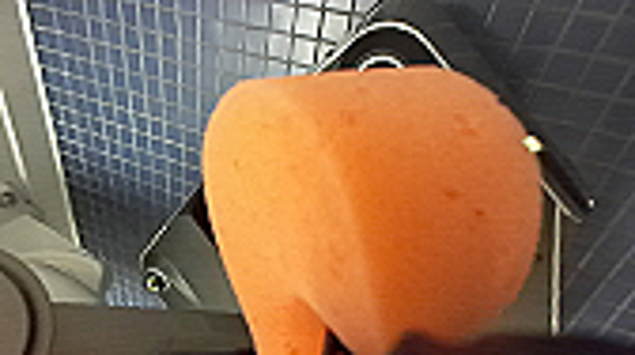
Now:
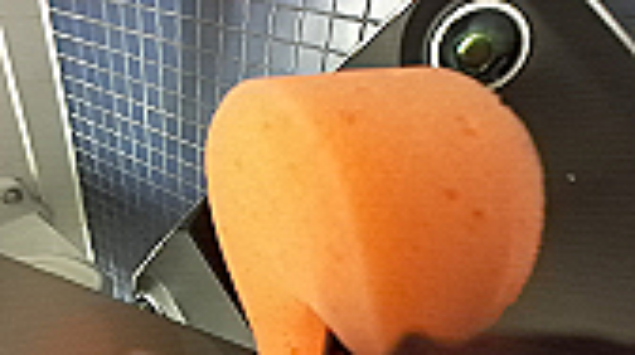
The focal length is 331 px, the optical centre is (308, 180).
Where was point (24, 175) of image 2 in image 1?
[13, 179]
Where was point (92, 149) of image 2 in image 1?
[79, 152]
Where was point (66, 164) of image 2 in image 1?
[51, 167]
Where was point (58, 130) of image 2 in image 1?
[43, 136]
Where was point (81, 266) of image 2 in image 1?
[82, 258]
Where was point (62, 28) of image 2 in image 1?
[44, 41]
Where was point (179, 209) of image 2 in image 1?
[167, 202]
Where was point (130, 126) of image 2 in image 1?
[117, 130]
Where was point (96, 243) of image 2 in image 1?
[84, 239]
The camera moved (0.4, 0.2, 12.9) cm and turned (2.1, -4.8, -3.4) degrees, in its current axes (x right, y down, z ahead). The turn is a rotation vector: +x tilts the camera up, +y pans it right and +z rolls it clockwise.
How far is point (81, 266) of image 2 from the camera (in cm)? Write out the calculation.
Match in image 1: (82, 258)
Lens distortion: small
With the camera's turn undone = (82, 258) rotated by (-2.1, 4.8, 3.4) degrees = (115, 254)
Parallax in x = 115 - 81 = 34 px
Pixels from centre = 115 - 308 = -193 px
Depth = (focal length × move right - pixels from centre × move ahead) / parallax = (331 × 0.4 - (-193) × 12.9) / 34 = (132.4 - (-2489.7)) / 34 = 2622.1 / 34 = 77.1 cm
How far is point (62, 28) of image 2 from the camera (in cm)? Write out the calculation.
Match in image 1: (44, 41)
Lens distortion: small
With the camera's turn undone = (44, 41) rotated by (-2.1, 4.8, 3.4) degrees = (98, 49)
Parallax in x = 98 - 62 = 36 px
Pixels from centre = 98 - 308 = -210 px
Depth = (focal length × move right - pixels from centre × move ahead) / parallax = (331 × 0.4 - (-210) × 12.9) / 36 = (132.4 - (-2709)) / 36 = 2841.4 / 36 = 78.9 cm
